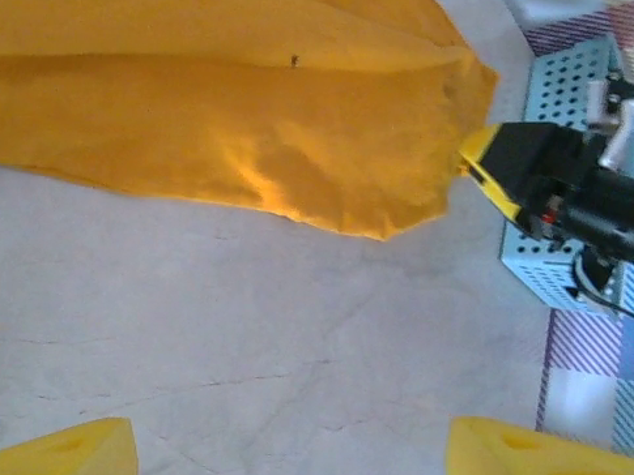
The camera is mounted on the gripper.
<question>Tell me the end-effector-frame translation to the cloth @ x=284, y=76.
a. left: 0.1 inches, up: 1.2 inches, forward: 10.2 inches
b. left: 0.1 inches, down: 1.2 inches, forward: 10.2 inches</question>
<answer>a.</answer>
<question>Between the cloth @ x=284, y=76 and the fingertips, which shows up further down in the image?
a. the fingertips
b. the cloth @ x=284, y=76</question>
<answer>a.</answer>
